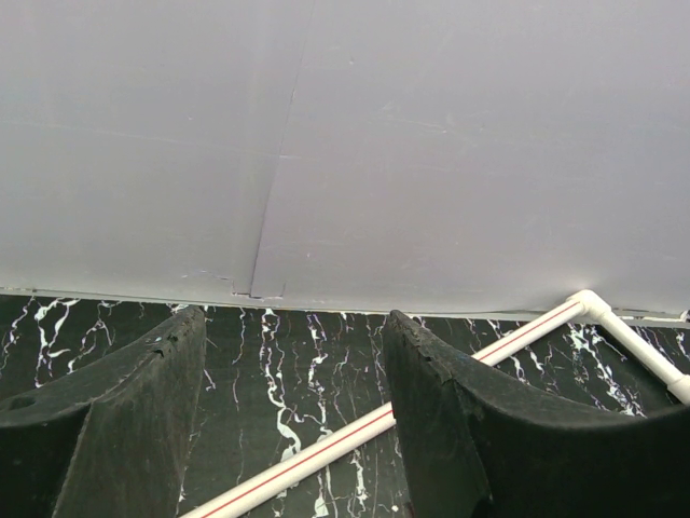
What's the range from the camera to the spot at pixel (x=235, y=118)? 43.9 centimeters.
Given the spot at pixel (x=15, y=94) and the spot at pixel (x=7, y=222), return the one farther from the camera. The spot at pixel (x=7, y=222).
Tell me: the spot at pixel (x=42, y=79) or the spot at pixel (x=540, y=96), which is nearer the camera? The spot at pixel (x=42, y=79).
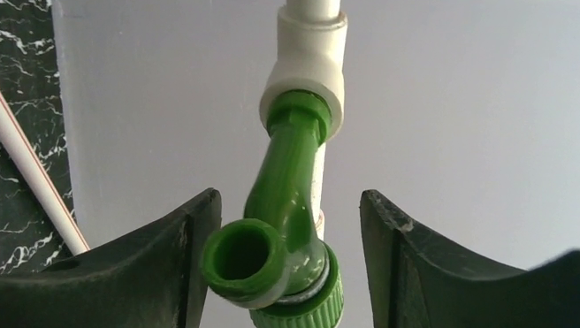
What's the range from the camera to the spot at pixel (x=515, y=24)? 58.3 centimeters.
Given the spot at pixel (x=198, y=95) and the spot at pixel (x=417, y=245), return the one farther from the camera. The spot at pixel (x=198, y=95).
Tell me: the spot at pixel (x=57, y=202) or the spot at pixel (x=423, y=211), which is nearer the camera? The spot at pixel (x=57, y=202).
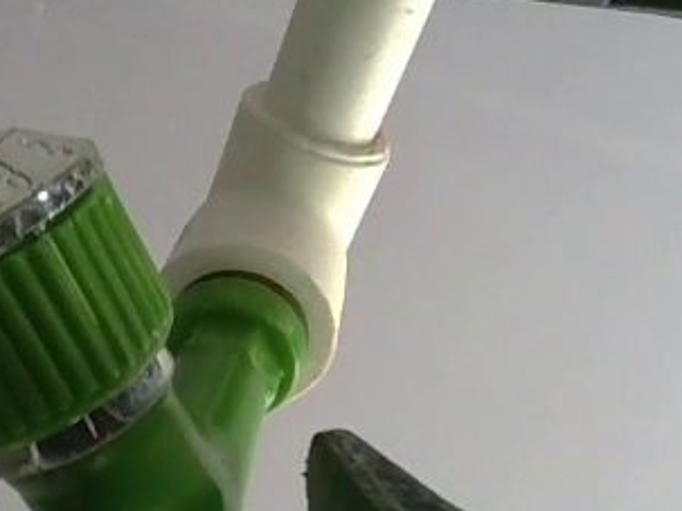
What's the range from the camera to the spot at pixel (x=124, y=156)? 63.3 centimeters.
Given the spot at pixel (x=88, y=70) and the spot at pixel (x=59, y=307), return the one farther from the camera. The spot at pixel (x=88, y=70).
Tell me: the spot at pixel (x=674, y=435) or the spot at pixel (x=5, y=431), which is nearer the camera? The spot at pixel (x=5, y=431).
